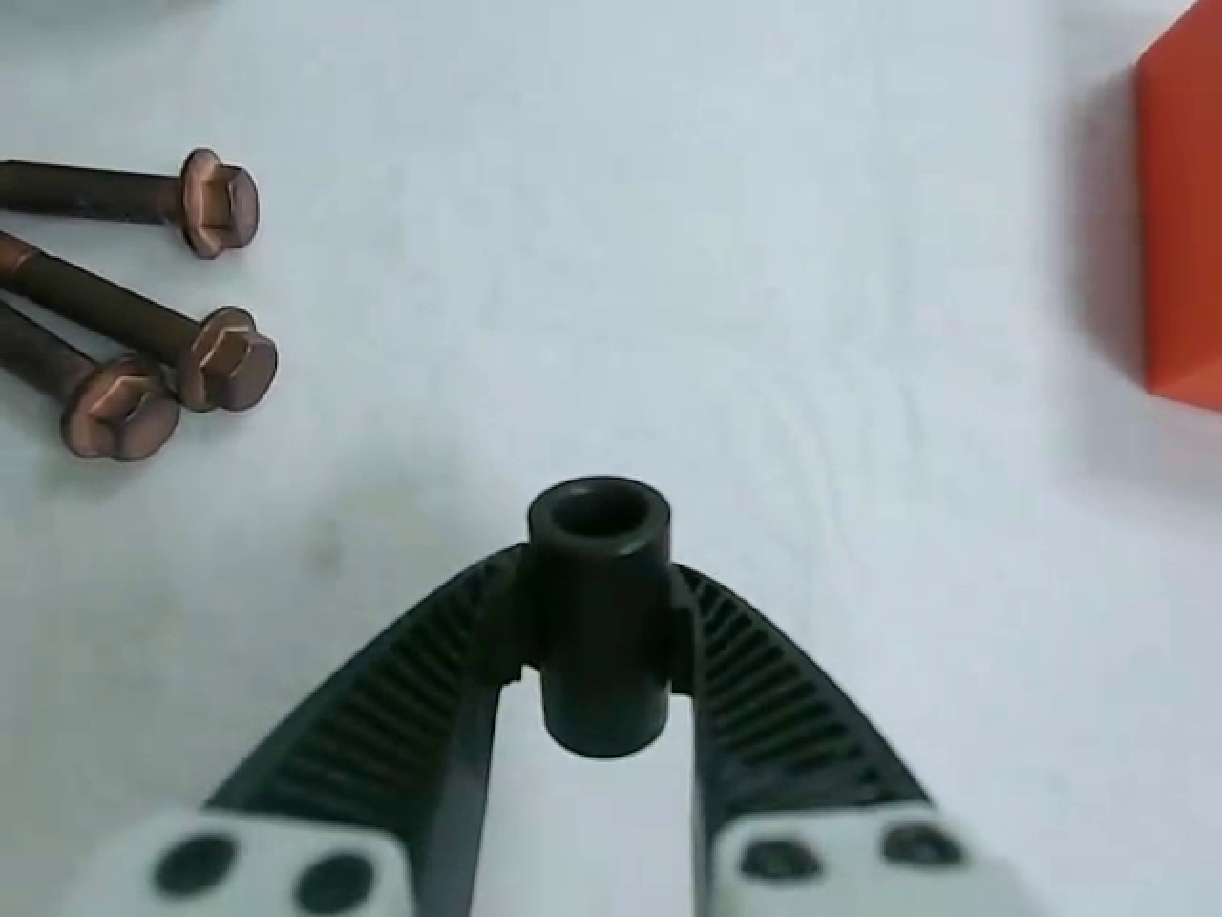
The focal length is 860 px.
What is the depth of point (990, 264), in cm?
20.9
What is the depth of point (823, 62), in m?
0.218
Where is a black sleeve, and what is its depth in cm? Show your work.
Position in the image: (600, 612)
Opposite edges: (602, 478), (602, 757)
Size in the image = 757 − 478 = 279 px
True size ≈ 4.2 cm
Distance from the camera = focal length × true size ÷ size in the image = 860 × 4.2 ÷ 279 = 12.9 cm
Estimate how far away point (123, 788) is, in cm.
14.7
